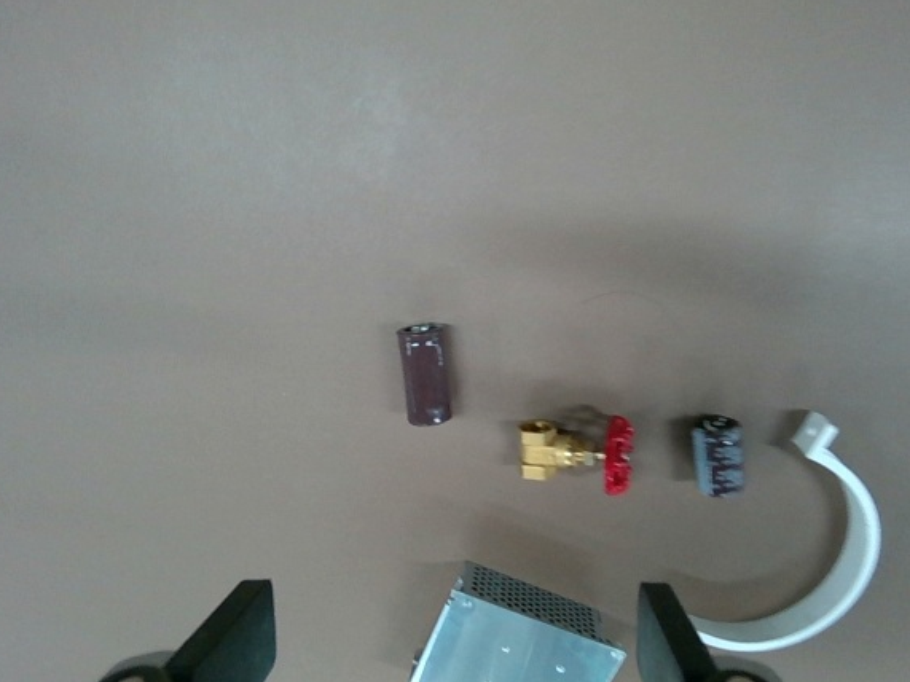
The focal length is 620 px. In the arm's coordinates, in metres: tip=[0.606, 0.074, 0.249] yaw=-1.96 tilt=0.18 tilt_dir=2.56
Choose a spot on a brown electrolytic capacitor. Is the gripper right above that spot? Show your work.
Brown electrolytic capacitor: at (423, 352)
Going straight down, the gripper lands at: (491, 376)
Error right in the image ≈ -0.040 m
Error up in the image ≈ 0.022 m
Image right, in the arm's axes = (cos(yaw), sin(yaw)) = (cos(-1.96), sin(-1.96)) = (-0.379, -0.925)
Image up, in the arm's axes = (-sin(yaw), cos(yaw)) = (0.925, -0.379)
Move = error right × image right + error up × image up = -0.040 × (-0.379, -0.925) + 0.022 × (0.925, -0.379) = (0.036, 0.029) m
Target = tip + move = (0.606, 0.074) + (0.036, 0.029) = (0.642, 0.103) m
Length of the move = √(0.036² + 0.029²) = 0.046 m
Lined up (within 0.02 m)? 0.046 ≥ 0.02, so no
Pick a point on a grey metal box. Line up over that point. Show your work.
Grey metal box: at (518, 658)
Going straight down, the gripper lands at: (491, 376)
Error right in the image ≈ 0.016 m
Error up in the image ≈ -0.195 m
Image right, in the arm's axes = (cos(yaw), sin(yaw)) = (cos(-1.96), sin(-1.96)) = (-0.379, -0.925)
Image up, in the arm's axes = (-sin(yaw), cos(yaw)) = (0.925, -0.379)
Move = error right × image right + error up × image up = 0.016 × (-0.379, -0.925) + (-0.195) × (0.925, -0.379) = (-0.186, 0.059) m
Target = tip + move = (0.606, 0.074) + (-0.186, 0.059) = (0.420, 0.133) m
Length of the move = √((-0.186)² + 0.059²) = 0.195 m
Lined up before the move (within 0.02 m)? 0.195 ≥ 0.02, so no
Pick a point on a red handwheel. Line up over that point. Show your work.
Red handwheel: at (619, 448)
Going straight down, the gripper lands at: (491, 376)
Error right in the image ≈ 0.080 m
Error up in the image ≈ -0.036 m
Image right, in the arm's axes = (cos(yaw), sin(yaw)) = (cos(-1.96), sin(-1.96)) = (-0.379, -0.925)
Image up, in the arm's axes = (-sin(yaw), cos(yaw)) = (0.925, -0.379)
Move = error right × image right + error up × image up = 0.080 × (-0.379, -0.925) + (-0.036) × (0.925, -0.379) = (-0.064, -0.060) m
Target = tip + move = (0.606, 0.074) + (-0.064, -0.060) = (0.542, 0.014) m
Length of the move = √((-0.064)² + (-0.060)²) = 0.088 m
Lined up before the move (within 0.02 m)? 0.088 ≥ 0.02, so no
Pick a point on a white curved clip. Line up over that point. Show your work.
White curved clip: at (805, 619)
Going straight down, the gripper lands at: (491, 376)
Error right in the image ≈ 0.221 m
Error up in the image ≈ -0.178 m
Image right, in the arm's axes = (cos(yaw), sin(yaw)) = (cos(-1.96), sin(-1.96)) = (-0.379, -0.925)
Image up, in the arm's axes = (-sin(yaw), cos(yaw)) = (0.925, -0.379)
Move = error right × image right + error up × image up = 0.221 × (-0.379, -0.925) + (-0.178) × (0.925, -0.379) = (-0.248, -0.137) m
Target = tip + move = (0.606, 0.074) + (-0.248, -0.137) = (0.358, -0.063) m
Length of the move = √((-0.248)² + (-0.137)²) = 0.283 m
Lined up before the move (within 0.02 m)? 0.283 ≥ 0.02, so no
